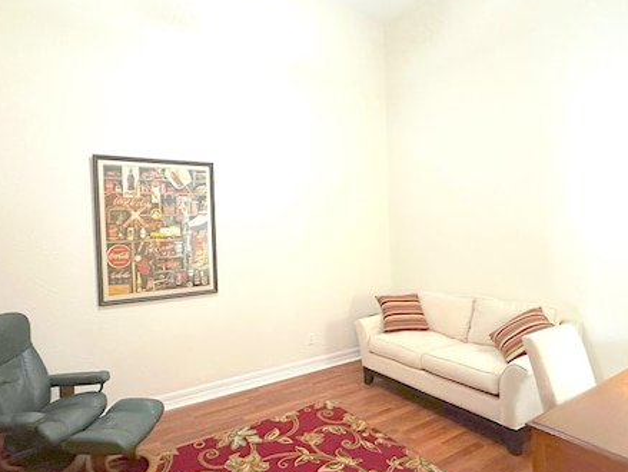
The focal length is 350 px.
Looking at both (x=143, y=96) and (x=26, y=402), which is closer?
(x=26, y=402)

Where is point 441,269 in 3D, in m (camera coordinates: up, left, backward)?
(-0.37, -1.34, -3.89)

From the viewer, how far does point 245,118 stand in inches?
132

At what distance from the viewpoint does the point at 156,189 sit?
2.86 m

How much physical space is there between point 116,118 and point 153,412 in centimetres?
222

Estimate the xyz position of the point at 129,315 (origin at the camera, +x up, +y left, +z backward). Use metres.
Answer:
(-0.66, 1.53, -2.77)

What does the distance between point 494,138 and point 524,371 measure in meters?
2.08

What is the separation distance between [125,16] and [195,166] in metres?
1.29

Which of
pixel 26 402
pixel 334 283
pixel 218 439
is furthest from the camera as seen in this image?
pixel 334 283

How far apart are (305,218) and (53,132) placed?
231 cm

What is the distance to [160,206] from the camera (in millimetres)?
2887

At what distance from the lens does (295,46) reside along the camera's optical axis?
12.0 feet

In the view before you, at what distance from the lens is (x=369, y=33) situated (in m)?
4.25

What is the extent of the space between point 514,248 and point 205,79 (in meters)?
3.16

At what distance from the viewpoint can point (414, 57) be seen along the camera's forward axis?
13.4 ft

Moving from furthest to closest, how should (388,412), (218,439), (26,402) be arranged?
1. (388,412)
2. (218,439)
3. (26,402)

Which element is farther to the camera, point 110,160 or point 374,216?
point 374,216

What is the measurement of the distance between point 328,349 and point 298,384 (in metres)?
0.60

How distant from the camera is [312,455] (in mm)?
2276

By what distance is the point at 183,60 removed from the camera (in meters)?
3.00

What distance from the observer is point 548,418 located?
1411 millimetres

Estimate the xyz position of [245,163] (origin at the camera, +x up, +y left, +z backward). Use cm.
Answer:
(69, 68, -334)

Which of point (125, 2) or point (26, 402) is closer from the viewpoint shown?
point (26, 402)
